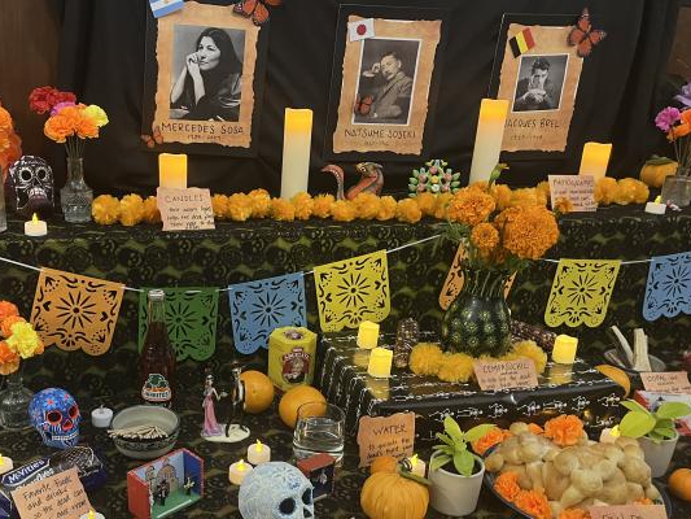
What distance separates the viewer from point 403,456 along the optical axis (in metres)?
1.40

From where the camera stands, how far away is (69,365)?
1.51 m

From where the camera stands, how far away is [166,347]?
4.94 ft

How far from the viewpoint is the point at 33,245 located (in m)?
1.40

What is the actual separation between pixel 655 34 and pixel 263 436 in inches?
60.6

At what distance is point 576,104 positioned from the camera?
206 cm

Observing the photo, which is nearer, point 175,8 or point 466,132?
point 175,8

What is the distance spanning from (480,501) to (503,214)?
0.54 m

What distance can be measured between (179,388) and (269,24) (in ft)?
2.80

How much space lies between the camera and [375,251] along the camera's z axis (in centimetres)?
169

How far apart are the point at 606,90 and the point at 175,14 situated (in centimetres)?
122

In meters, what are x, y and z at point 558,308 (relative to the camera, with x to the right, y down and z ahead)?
(0.55, 0.13, 1.90)

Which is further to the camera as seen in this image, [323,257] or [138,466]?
[323,257]

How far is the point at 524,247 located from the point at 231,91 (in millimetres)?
779

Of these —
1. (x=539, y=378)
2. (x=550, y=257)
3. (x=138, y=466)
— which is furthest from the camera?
(x=550, y=257)

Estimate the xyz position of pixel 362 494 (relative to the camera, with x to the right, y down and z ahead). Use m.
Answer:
(0.03, 0.41, 1.28)

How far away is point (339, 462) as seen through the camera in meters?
1.40

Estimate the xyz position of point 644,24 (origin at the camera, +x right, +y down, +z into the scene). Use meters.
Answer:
(0.84, -0.66, 2.06)

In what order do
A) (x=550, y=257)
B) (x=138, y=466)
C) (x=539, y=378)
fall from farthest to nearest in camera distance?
(x=550, y=257)
(x=539, y=378)
(x=138, y=466)

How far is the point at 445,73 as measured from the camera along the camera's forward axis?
1.90m

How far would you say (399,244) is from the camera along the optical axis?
1704 mm

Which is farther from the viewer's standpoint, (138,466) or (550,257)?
(550,257)

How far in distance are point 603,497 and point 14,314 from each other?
1.09 m
